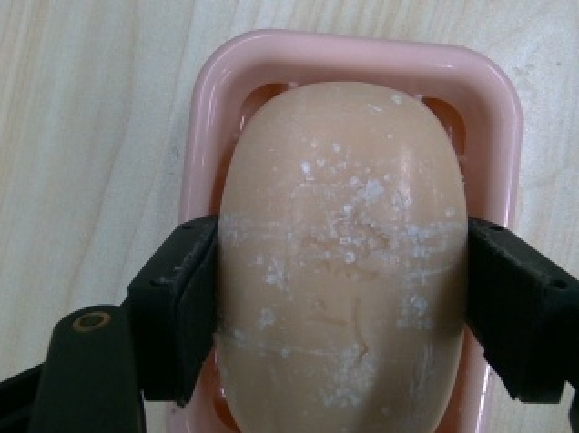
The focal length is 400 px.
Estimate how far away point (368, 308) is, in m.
0.074
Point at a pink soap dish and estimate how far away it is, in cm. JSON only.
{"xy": [272, 60], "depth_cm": 10.5}
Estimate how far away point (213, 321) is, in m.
0.086
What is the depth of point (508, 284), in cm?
7.4
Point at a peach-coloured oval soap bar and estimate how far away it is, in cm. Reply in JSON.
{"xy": [343, 221], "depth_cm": 7.5}
